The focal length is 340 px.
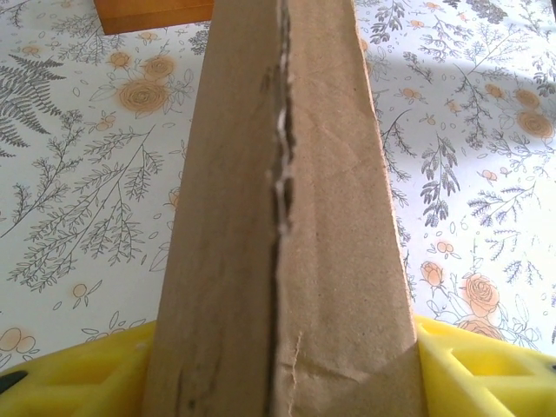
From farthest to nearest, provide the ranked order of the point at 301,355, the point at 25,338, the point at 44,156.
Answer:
the point at 44,156, the point at 25,338, the point at 301,355

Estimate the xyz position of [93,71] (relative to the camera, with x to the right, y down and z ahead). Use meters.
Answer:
(-0.177, -0.129, 0.316)

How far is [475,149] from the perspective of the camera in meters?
0.326

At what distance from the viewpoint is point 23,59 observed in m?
0.313

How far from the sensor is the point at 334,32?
127 millimetres

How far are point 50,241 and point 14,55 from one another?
8.13 inches

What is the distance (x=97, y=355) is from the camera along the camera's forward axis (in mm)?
72

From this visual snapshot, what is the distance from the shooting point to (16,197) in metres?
0.243

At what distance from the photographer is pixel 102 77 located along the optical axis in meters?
0.313

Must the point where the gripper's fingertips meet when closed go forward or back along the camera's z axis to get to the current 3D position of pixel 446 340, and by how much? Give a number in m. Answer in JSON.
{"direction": "back", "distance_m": 0.019}

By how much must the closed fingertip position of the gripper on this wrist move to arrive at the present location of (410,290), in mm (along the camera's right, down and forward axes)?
(93, 25, 152)

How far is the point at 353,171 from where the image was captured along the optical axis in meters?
0.093

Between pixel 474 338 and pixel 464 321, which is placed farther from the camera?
pixel 464 321

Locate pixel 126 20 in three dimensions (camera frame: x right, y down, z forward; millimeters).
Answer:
(-157, -192, 340)

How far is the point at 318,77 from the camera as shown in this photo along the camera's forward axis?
112 mm

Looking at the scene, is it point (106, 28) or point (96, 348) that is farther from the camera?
point (106, 28)

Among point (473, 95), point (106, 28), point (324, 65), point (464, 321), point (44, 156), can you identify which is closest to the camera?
point (324, 65)

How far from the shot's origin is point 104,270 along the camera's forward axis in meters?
0.225

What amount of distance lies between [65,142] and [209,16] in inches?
8.47

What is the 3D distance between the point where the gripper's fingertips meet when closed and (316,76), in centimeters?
8.2

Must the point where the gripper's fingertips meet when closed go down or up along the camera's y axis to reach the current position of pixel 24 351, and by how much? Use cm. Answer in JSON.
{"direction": "down", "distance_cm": 4.9}

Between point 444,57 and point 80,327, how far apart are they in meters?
0.448

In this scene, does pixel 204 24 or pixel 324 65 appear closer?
pixel 324 65

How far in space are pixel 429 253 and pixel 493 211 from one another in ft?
0.266

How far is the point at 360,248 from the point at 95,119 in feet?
0.939

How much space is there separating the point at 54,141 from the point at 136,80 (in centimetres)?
9.3

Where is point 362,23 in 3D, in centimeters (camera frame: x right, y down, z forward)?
(10.0, -22.7, 41.2)
